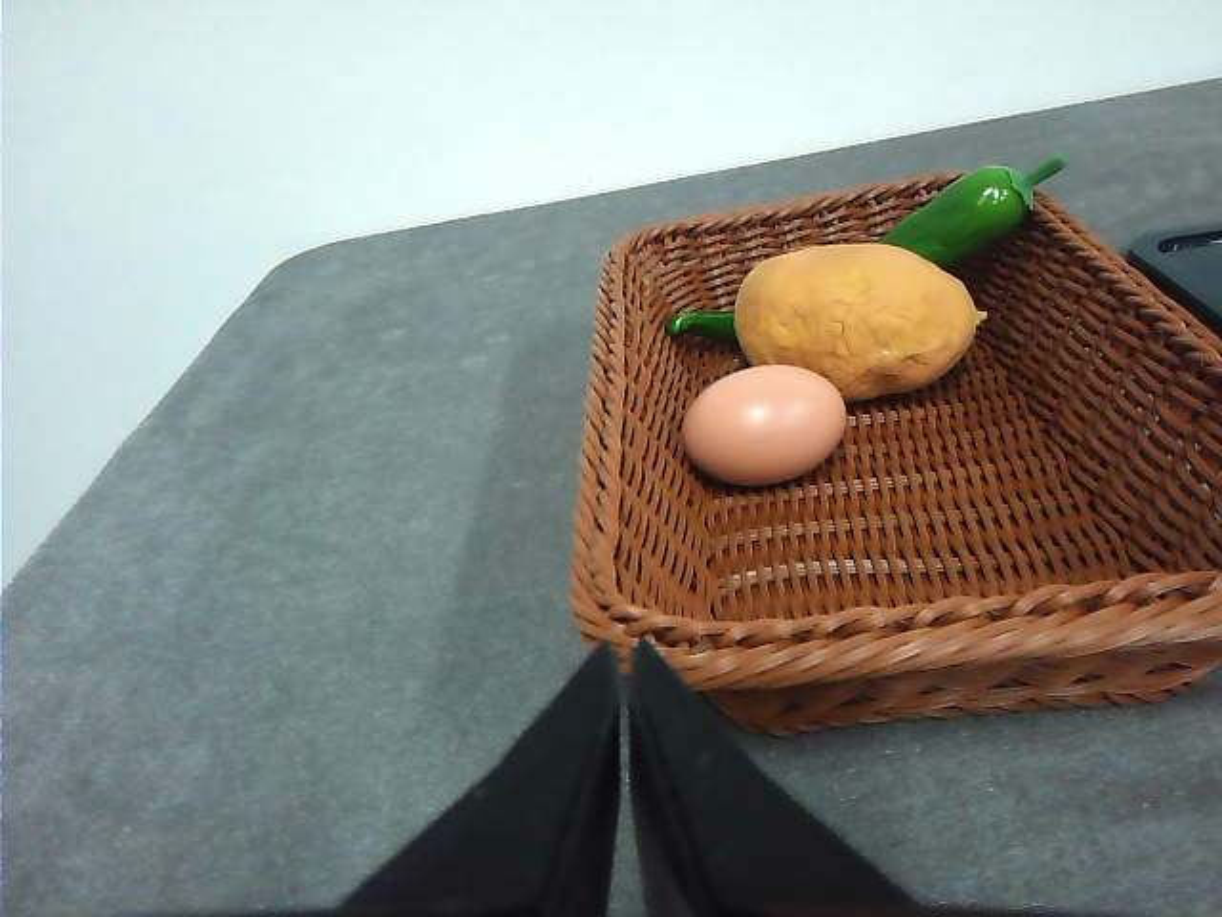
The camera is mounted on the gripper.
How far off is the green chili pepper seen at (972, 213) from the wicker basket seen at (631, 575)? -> approximately 0.234 m
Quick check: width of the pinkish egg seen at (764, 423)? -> approximately 0.058 m
